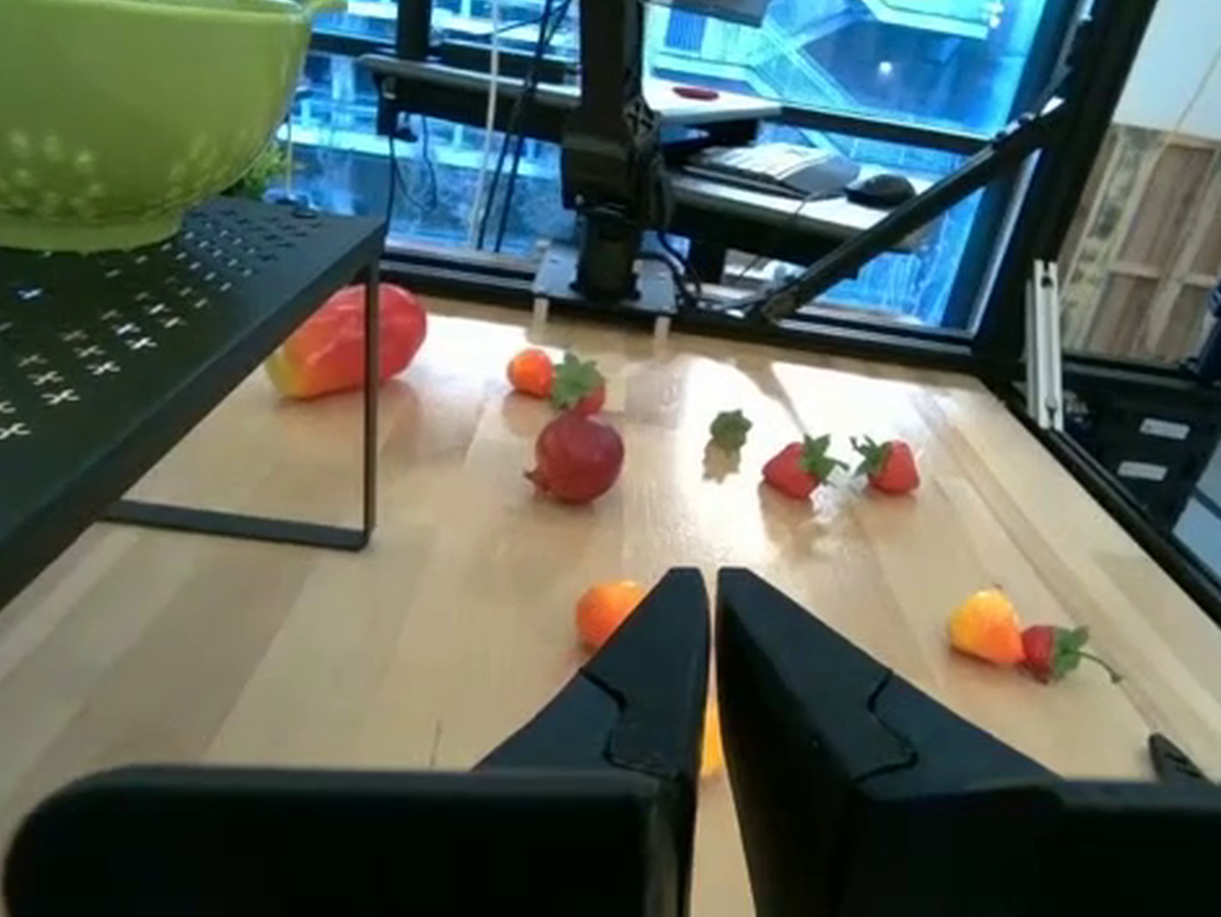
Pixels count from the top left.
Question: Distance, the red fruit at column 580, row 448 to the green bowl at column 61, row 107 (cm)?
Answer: 28.4 cm.

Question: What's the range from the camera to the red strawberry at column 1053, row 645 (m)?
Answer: 0.383 m.

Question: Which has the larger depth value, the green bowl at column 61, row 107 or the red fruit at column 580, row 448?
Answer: The red fruit.

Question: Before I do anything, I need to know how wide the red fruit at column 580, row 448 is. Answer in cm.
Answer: 4.6 cm.

